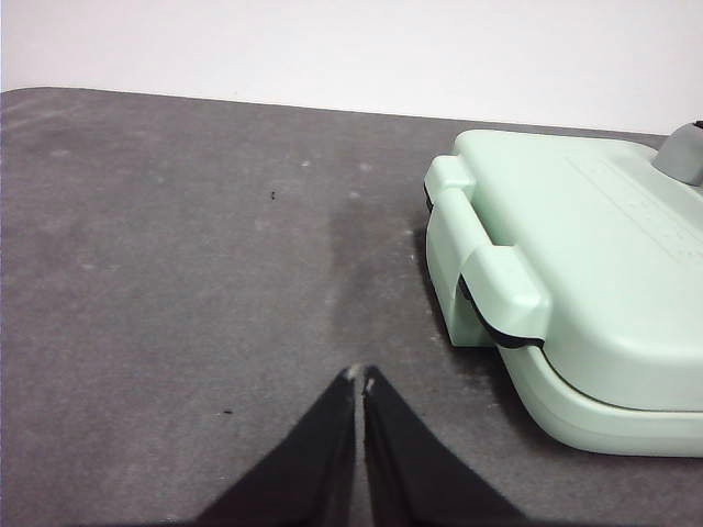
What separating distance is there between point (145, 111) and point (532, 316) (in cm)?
55.2

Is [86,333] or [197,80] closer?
[86,333]

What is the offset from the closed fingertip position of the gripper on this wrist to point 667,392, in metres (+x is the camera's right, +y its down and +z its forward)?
(0.120, 0.021, 0.075)

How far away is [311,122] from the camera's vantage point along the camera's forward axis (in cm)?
63.6

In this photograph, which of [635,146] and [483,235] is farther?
[635,146]

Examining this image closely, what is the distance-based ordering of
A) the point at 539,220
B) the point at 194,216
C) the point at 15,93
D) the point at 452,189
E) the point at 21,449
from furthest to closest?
1. the point at 15,93
2. the point at 194,216
3. the point at 452,189
4. the point at 539,220
5. the point at 21,449

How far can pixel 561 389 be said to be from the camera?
0.212 meters

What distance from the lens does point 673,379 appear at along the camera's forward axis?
194 millimetres

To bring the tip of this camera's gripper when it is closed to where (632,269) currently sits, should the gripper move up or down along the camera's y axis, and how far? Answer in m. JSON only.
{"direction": "up", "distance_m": 0.027}

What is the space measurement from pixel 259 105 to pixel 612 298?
1.864 feet

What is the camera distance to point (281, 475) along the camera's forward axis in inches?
2.98

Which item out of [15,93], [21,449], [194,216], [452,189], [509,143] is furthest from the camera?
[15,93]

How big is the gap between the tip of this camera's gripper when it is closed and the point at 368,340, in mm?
182

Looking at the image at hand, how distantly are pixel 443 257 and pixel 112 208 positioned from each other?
0.897 feet

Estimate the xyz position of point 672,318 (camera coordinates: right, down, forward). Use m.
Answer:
(0.128, 0.023, 0.205)

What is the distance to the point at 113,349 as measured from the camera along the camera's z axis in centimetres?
27.8

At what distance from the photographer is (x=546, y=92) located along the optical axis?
2.298 ft

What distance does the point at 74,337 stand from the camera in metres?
0.282

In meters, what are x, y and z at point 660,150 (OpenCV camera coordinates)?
(0.211, -0.079, 0.351)

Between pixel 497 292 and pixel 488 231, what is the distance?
0.071m

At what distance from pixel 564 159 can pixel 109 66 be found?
1.893ft

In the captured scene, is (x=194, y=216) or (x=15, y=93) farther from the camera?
(x=15, y=93)

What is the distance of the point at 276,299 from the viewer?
329 mm

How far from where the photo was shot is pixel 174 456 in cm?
22.8

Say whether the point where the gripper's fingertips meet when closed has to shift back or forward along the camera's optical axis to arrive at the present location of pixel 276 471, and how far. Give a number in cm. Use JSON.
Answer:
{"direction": "back", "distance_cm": 4.6}

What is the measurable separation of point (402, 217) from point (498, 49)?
1.179ft

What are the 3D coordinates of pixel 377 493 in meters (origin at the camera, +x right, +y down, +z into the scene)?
(0.004, 0.046, 0.101)
